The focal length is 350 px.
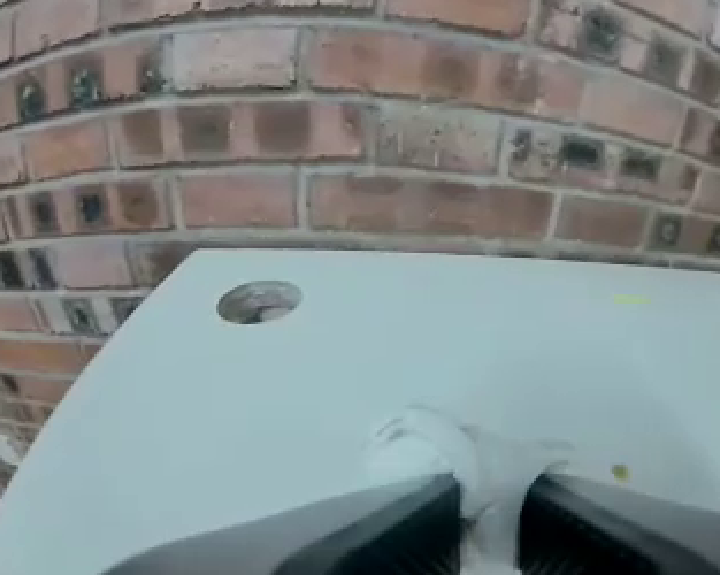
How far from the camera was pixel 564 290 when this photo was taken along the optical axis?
26.3 cm

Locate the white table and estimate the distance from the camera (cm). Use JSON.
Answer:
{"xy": [654, 369], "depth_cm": 17.0}

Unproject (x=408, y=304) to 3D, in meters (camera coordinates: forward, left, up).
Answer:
(0.251, -0.034, -0.013)

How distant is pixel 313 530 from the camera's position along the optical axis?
7.3cm

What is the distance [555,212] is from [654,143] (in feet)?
0.434

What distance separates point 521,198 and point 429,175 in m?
0.092

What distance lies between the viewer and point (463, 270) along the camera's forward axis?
297 mm

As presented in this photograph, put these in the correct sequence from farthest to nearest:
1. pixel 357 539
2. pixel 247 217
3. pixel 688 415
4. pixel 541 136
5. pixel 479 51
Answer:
pixel 247 217 > pixel 541 136 > pixel 479 51 > pixel 688 415 > pixel 357 539

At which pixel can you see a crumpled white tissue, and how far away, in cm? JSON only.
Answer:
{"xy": [433, 451], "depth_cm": 10.8}

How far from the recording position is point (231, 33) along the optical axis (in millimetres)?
258

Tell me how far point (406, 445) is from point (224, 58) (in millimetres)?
314

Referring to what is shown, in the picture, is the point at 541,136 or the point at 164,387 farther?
the point at 541,136

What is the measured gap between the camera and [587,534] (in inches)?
2.27

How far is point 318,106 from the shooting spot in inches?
11.09

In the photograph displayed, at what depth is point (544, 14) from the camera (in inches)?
8.70

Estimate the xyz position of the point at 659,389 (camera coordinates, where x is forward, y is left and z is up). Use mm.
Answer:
(153, -177, -64)

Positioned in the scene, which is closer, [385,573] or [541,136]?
[385,573]

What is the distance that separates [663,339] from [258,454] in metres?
0.278

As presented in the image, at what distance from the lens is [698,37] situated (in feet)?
0.632
